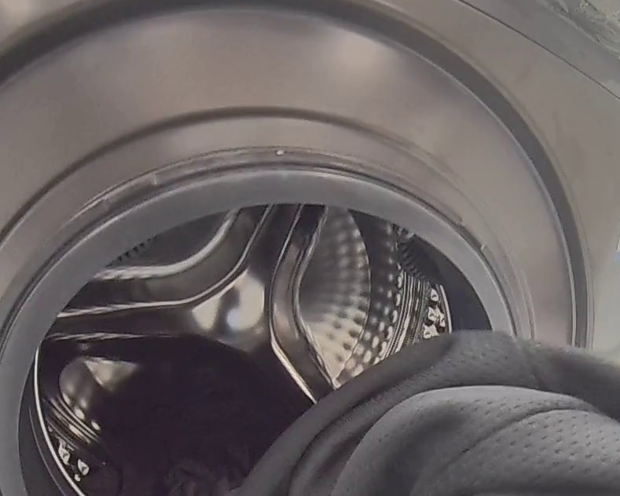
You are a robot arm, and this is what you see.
Query: How far off is the spot at (x=124, y=96) from whoever took this picture (cm)? Reply in plain English.
Result: The depth is 16 centimeters.
Query: Quick one: depth of the spot at (x=560, y=120) (cm)? Reply in plain English.
Result: 21 centimeters or so.
Query: camera distance: the spot at (x=318, y=339) less than the spot at (x=607, y=203)?
Result: No
Query: the depth at the spot at (x=504, y=18) (cm)? Reply in plain English.
Result: The depth is 18 centimeters.
Query: Could you estimate how far the spot at (x=201, y=247) is from the camera (cm)? Reply in plain English.
Result: Close to 45 centimeters.
Query: Measure how far the spot at (x=504, y=18) and the spot at (x=607, y=203) are from each other. In cm, please. Reply in plain English.
Result: It comes to 15 centimeters.
Query: Kindly provide the distance between the spot at (x=318, y=339) and the spot at (x=124, y=96). In cm, please. Reply in plain English.
Result: Roughly 40 centimeters in a straight line.
